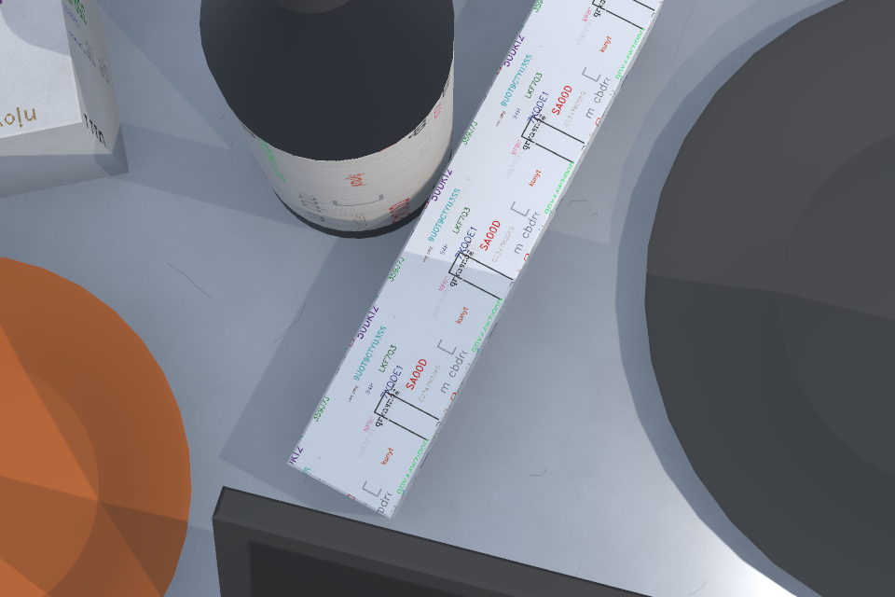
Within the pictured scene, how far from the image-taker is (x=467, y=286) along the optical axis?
0.49 meters

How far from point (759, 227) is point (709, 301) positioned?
3.4cm

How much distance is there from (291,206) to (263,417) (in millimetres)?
76

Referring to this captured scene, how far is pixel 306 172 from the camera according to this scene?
1.455 ft

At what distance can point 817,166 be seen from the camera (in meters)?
0.54

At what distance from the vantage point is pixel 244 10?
0.38 meters

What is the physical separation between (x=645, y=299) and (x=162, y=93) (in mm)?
191

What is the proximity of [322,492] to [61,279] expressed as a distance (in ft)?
0.39

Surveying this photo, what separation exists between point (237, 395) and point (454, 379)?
0.09 metres

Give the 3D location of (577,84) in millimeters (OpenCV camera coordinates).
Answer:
(43, -72, 504)

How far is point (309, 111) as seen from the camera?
1.296ft

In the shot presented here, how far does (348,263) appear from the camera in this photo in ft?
1.79

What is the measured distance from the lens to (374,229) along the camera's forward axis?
0.53 metres

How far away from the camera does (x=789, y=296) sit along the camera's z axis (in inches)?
21.22

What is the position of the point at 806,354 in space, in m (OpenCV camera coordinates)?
(0.128, 0.020, 0.536)

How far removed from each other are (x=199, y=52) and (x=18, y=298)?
0.366 feet

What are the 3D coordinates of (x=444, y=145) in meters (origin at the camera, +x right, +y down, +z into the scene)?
(-0.001, -0.050, 0.493)

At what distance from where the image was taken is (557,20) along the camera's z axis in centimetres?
50.7
